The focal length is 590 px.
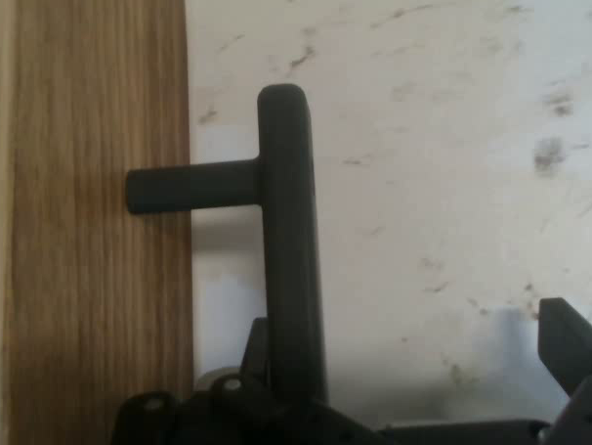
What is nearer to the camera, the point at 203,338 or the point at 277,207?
the point at 277,207

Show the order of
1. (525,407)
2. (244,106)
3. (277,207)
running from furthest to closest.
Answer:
(244,106)
(525,407)
(277,207)

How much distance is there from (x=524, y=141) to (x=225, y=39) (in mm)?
129

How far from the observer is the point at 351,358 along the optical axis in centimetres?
22.2

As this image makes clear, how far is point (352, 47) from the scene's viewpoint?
243mm

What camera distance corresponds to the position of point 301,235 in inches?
6.08

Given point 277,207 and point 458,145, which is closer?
point 277,207

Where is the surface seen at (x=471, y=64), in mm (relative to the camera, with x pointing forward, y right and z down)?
(232, 68, -62)

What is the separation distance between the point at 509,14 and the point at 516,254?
9.4 cm

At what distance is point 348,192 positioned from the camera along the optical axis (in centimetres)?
23.3

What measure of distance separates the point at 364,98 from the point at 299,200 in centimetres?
9.7

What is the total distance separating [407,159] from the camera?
23.1 centimetres

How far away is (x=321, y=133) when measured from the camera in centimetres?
24.0

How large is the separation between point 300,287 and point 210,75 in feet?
0.441

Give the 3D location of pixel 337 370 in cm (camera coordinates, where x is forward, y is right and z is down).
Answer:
(22.3, 1.6, 5.6)

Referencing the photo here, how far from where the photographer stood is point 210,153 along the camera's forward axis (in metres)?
0.247

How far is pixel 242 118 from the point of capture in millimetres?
247

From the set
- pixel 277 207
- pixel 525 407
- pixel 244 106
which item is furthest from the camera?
pixel 244 106

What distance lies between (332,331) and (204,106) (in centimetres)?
10.8

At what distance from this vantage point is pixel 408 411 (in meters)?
0.215

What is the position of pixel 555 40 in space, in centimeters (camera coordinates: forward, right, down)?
(22.7, 9.9, -6.9)

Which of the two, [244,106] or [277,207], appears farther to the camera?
[244,106]

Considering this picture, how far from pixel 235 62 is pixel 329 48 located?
0.040m
